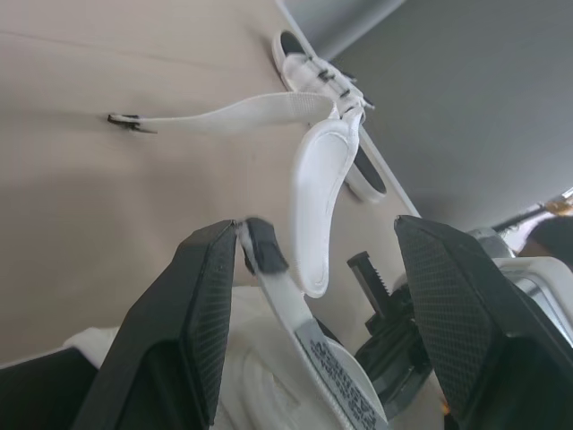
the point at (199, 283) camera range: 0.067 m
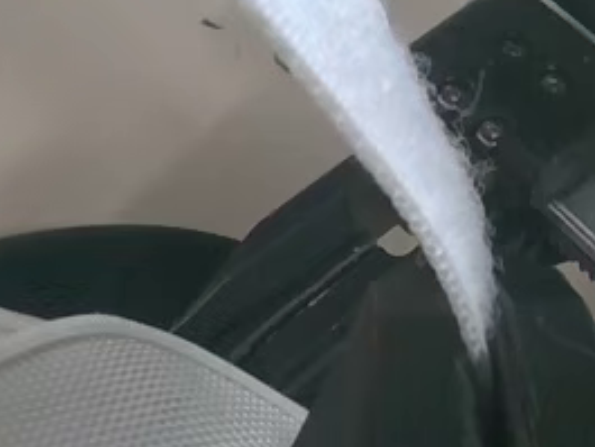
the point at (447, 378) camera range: 0.067 m
